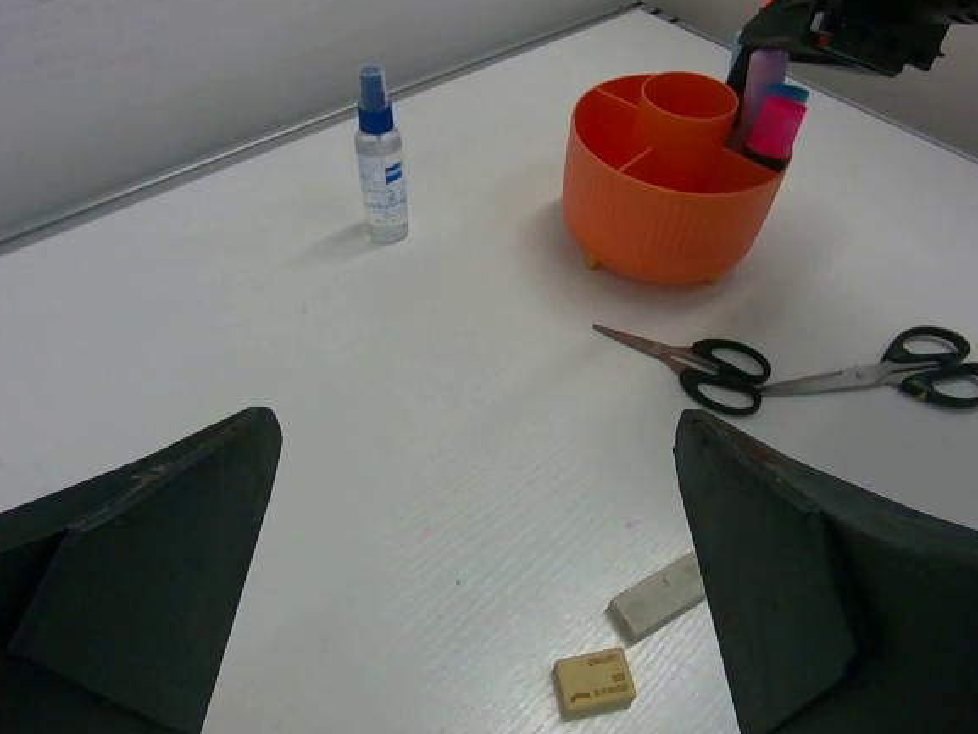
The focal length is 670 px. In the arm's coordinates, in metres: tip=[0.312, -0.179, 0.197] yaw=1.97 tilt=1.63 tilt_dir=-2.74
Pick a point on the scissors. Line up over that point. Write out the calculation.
Scissors: pixel (695, 365)
Going straight down, the gripper lands at: (477, 690)
Error right in the image ≈ 0.136 m
Error up in the image ≈ 0.193 m
Image right, in the arm's axes = (cos(yaw), sin(yaw)) = (cos(1.97), sin(1.97)) = (-0.389, 0.921)
Image up, in the arm's axes = (-sin(yaw), cos(yaw)) = (-0.921, -0.389)
Move = error right * image right + error up * image up = 0.136 * (-0.389, 0.921) + 0.193 * (-0.921, -0.389) = (-0.231, 0.050) m
Target = tip + move = (0.312, -0.179) + (-0.231, 0.050) = (0.081, -0.129) m
Distance to move = sqrt((-0.231)^2 + 0.050^2) = 0.236 m
Lined up already (within 0.02 m)? 0.236 >= 0.02, so no
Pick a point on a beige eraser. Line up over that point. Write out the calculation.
Beige eraser: pixel (594, 683)
Going straight down, the gripper lands at: (477, 690)
Error right in the image ≈ 0.052 m
Error up in the image ≈ 0.000 m
Image right, in the arm's axes = (cos(yaw), sin(yaw)) = (cos(1.97), sin(1.97)) = (-0.389, 0.921)
Image up, in the arm's axes = (-sin(yaw), cos(yaw)) = (-0.921, -0.389)
Move = error right * image right + error up * image up = 0.052 * (-0.389, 0.921) + 0.000 * (-0.921, -0.389) = (-0.020, 0.048) m
Target = tip + move = (0.312, -0.179) + (-0.020, 0.048) = (0.292, -0.131) m
Distance to move = sqrt((-0.020)^2 + 0.048^2) = 0.052 m
Lined up already (within 0.02 m)? 0.052 >= 0.02, so no
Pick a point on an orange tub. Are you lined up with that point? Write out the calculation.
Orange tub: pixel (666, 205)
Going straight down, the gripper lands at: (477, 690)
Error right in the image ≈ 0.111 m
Error up in the image ≈ 0.252 m
Image right, in the arm's axes = (cos(yaw), sin(yaw)) = (cos(1.97), sin(1.97)) = (-0.389, 0.921)
Image up, in the arm's axes = (-sin(yaw), cos(yaw)) = (-0.921, -0.389)
Move = error right * image right + error up * image up = 0.111 * (-0.389, 0.921) + 0.252 * (-0.921, -0.389) = (-0.275, 0.004) m
Target = tip + move = (0.312, -0.179) + (-0.275, 0.004) = (0.037, -0.175) m
Distance to move = sqrt((-0.275)^2 + 0.004^2) = 0.275 m
Lined up (within 0.02 m)? 0.275 >= 0.02, so no
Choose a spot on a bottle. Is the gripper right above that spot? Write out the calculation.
Bottle: pixel (380, 153)
Going straight down, the gripper lands at: (477, 690)
Error right in the image ≈ -0.071 m
Error up in the image ≈ 0.302 m
Image right, in the arm's axes = (cos(yaw), sin(yaw)) = (cos(1.97), sin(1.97)) = (-0.389, 0.921)
Image up, in the arm's axes = (-sin(yaw), cos(yaw)) = (-0.921, -0.389)
Move = error right * image right + error up * image up = -0.071 * (-0.389, 0.921) + 0.302 * (-0.921, -0.389) = (-0.251, -0.183) m
Target = tip + move = (0.312, -0.179) + (-0.251, -0.183) = (0.061, -0.362) m
Distance to move = sqrt((-0.251)^2 + (-0.183)^2) = 0.311 m
Lined up (within 0.02 m)? 0.311 >= 0.02, so no
